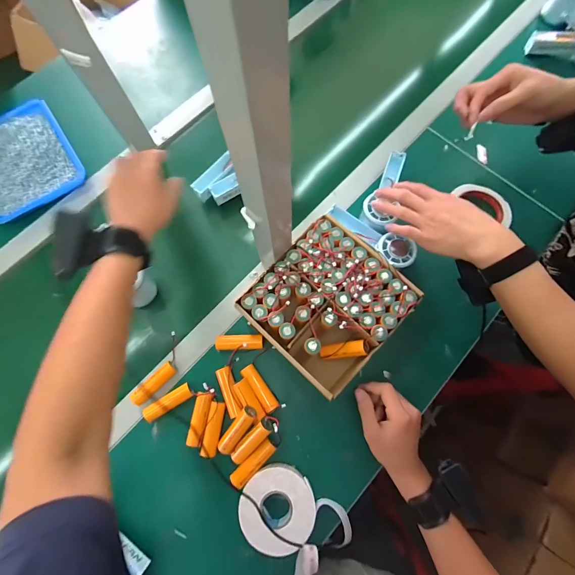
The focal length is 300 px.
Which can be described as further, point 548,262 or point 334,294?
point 548,262

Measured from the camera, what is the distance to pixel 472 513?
0.741 metres

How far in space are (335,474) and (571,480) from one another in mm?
507

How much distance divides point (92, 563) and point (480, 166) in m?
0.713

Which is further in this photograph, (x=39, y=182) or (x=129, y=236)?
(x=39, y=182)

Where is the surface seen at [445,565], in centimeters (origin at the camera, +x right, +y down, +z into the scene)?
(19.1, 33.5, 35.7)

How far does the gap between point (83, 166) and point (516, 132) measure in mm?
754

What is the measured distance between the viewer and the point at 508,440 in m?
0.781

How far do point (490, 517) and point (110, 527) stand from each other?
886 mm

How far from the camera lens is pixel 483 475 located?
836 millimetres

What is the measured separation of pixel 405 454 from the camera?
0.384 meters

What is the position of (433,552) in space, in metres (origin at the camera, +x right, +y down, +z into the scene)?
(0.181, 0.326, 0.366)

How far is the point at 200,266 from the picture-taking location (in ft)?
1.755

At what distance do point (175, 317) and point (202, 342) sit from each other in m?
0.071

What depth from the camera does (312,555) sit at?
1.228ft

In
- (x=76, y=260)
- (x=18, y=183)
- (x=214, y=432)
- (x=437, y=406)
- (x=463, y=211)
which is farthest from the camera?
(x=437, y=406)

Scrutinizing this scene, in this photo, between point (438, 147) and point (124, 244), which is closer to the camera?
point (124, 244)

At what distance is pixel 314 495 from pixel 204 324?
296mm

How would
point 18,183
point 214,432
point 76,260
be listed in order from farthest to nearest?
1. point 18,183
2. point 214,432
3. point 76,260

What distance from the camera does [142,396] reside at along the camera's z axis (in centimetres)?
41.9

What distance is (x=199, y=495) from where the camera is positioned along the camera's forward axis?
43.0 cm

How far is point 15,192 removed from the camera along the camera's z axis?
20.71 inches

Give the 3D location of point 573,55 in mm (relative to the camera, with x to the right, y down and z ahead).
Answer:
(571, -464, 592)
